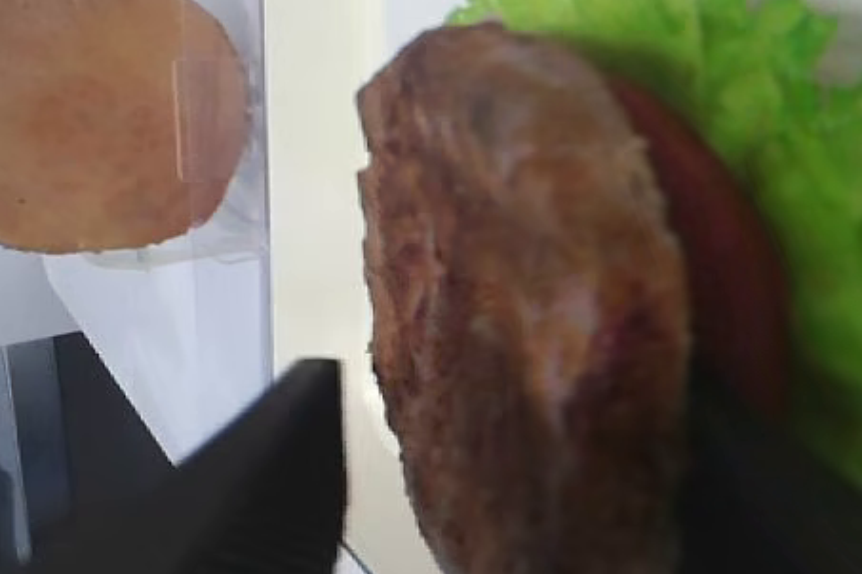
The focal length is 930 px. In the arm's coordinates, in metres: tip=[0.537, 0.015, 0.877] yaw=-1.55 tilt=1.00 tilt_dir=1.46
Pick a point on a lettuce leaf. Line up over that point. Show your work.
Lettuce leaf: pixel (826, 158)
Going straight down, the gripper lands at: (504, 405)
Error right in the picture ≈ 0.023 m
Error up in the picture ≈ 0.035 m
Picture right, in the arm's axes = (cos(yaw), sin(yaw)) = (cos(-1.55), sin(-1.55)) = (0.021, -1.000)
Picture up, in the arm's axes = (-sin(yaw), cos(yaw)) = (1.000, 0.021)
Move = error right × picture right + error up × picture up = 0.023 × (0.021, -1.000) + 0.035 × (1.000, 0.021) = (0.035, -0.022) m
Goal = tip + move = (0.537, 0.015) + (0.035, -0.022) = (0.572, -0.007) m
Distance to move = √(0.035² + (-0.022)²) = 0.041 m
Lined up before moving (within 0.02 m)? 0.041 ≥ 0.02, so no
